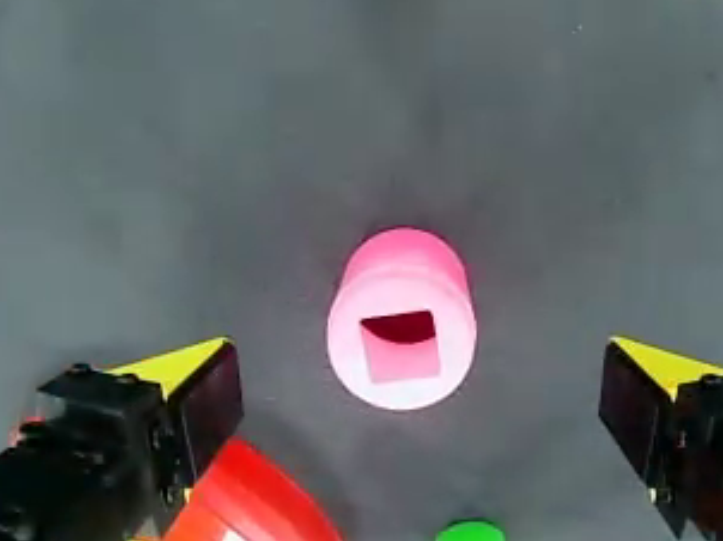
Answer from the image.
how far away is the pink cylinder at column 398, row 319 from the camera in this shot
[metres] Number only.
0.119
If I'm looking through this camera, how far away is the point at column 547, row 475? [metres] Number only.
0.178
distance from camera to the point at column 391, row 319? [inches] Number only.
4.7
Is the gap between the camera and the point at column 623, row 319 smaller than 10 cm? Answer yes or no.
no
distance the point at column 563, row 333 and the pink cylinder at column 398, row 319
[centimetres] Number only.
7.5
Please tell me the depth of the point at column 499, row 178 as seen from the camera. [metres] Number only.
0.154
